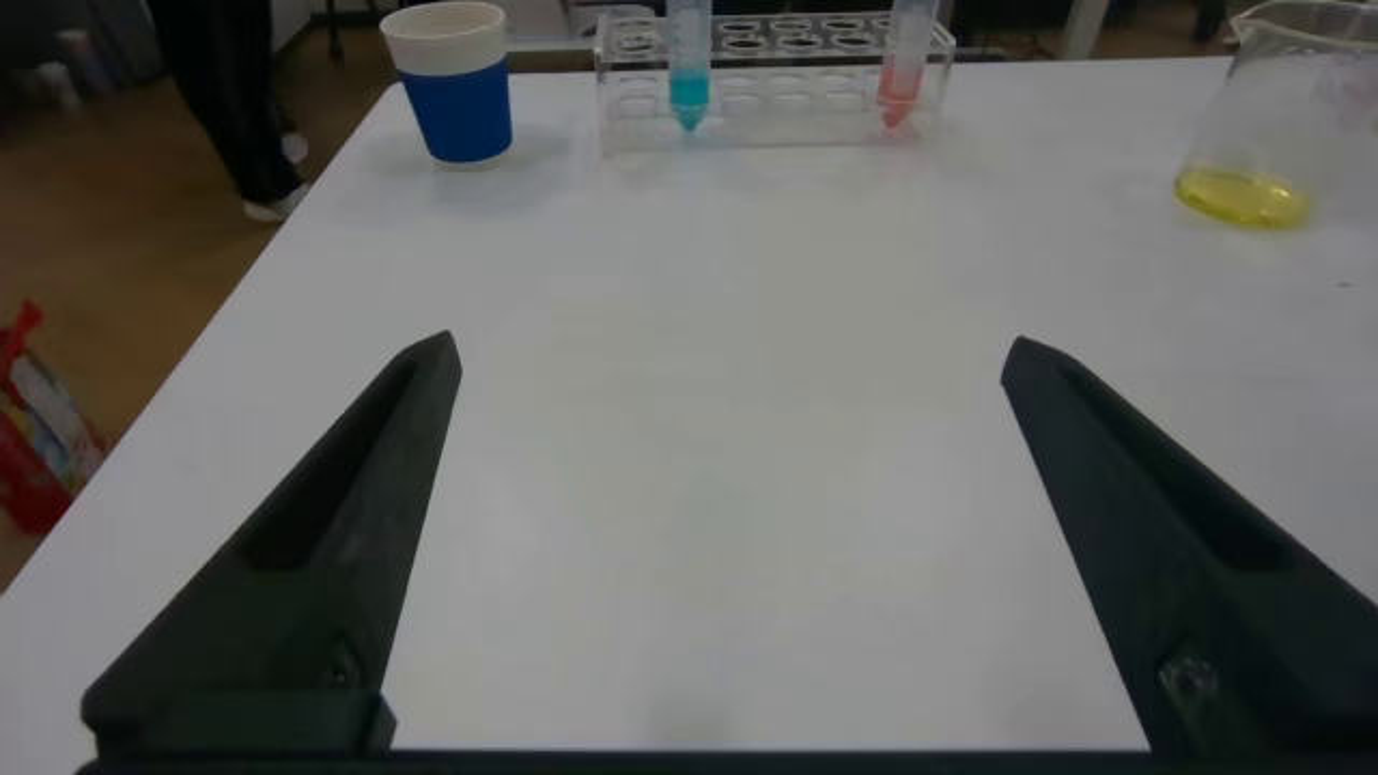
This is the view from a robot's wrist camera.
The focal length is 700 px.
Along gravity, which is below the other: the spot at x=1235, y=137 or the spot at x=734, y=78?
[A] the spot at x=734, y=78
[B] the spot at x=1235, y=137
[A]
